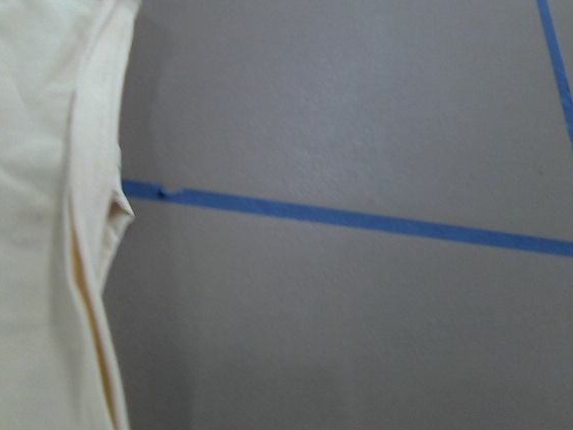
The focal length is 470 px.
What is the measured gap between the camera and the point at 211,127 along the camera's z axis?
286mm

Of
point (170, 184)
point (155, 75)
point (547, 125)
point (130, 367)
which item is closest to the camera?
point (130, 367)

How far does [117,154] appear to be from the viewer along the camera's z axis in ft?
0.871

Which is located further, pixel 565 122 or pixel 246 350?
pixel 565 122

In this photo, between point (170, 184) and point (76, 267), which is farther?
point (170, 184)

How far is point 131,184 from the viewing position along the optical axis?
0.260 m

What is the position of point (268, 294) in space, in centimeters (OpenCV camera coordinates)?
(-1.0, 4.2, 24.7)

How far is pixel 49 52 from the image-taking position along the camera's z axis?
0.915 feet

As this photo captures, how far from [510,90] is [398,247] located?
16.3 cm

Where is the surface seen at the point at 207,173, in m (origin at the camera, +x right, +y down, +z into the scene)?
(-0.046, -0.024, 0.272)

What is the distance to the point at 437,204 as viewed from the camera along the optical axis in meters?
0.290

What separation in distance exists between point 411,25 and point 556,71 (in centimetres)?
11.7

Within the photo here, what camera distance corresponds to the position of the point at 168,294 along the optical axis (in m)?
0.237

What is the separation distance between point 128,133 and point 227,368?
0.479ft

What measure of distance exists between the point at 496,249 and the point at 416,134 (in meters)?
0.089

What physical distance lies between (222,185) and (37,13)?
0.160 m

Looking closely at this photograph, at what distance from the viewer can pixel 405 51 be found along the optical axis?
0.344 metres

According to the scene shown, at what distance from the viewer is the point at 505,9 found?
0.383m

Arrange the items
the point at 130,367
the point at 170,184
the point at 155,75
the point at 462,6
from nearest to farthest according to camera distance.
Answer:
1. the point at 130,367
2. the point at 170,184
3. the point at 155,75
4. the point at 462,6

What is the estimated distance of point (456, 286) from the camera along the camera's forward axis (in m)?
0.268

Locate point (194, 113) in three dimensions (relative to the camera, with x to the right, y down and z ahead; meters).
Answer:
(-0.057, -0.063, 0.288)

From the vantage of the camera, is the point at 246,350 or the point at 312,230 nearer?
the point at 246,350

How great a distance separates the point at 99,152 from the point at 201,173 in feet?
0.185
